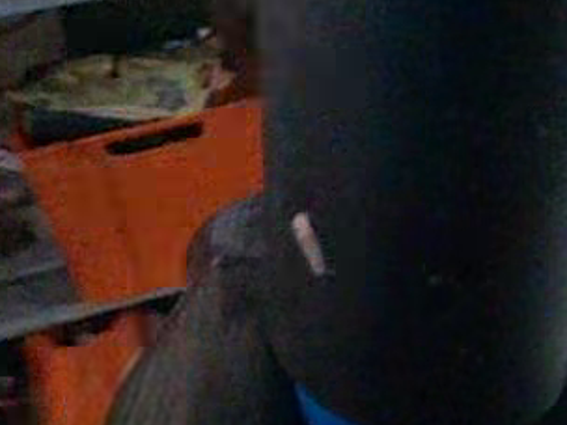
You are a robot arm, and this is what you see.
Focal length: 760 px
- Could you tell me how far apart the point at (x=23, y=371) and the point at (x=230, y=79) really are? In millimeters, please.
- 459 millimeters
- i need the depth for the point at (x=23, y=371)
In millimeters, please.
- 978 millimeters
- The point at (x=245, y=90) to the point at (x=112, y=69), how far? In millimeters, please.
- 179 millimeters
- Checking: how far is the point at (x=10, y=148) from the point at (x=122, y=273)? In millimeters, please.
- 197 millimeters
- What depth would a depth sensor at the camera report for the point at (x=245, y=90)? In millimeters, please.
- 867 millimeters
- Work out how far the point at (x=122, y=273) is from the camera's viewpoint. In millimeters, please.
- 853 millimeters
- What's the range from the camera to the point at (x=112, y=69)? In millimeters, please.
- 926 millimeters
